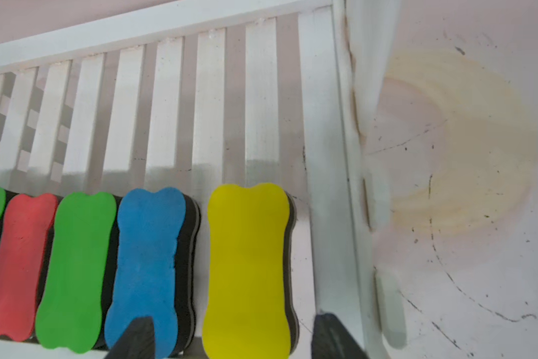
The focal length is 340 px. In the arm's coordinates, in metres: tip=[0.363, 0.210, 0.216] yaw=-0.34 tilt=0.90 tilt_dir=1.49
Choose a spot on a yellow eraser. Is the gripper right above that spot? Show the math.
Yellow eraser: pixel (247, 264)
Where the gripper would land: (266, 321)
Gap right in the image ≈ -0.007 m
Gap up in the image ≈ 0.021 m
Image right, in the arm's axes = (cos(yaw), sin(yaw)) = (cos(-0.34), sin(-0.34)) = (0.943, -0.333)
Image up, in the arm's axes = (-sin(yaw), cos(yaw)) = (0.333, 0.943)
Move = gap right × image right + gap up × image up = -0.007 × (0.943, -0.333) + 0.021 × (0.333, 0.943) = (0.000, 0.022) m
New position = tip + move = (0.363, 0.210) + (0.000, 0.022) = (0.363, 0.232) m
Distance to move = √(0.000² + 0.022²) = 0.022 m
Lined up (within 0.02 m)? 0.022 ≥ 0.02, so no
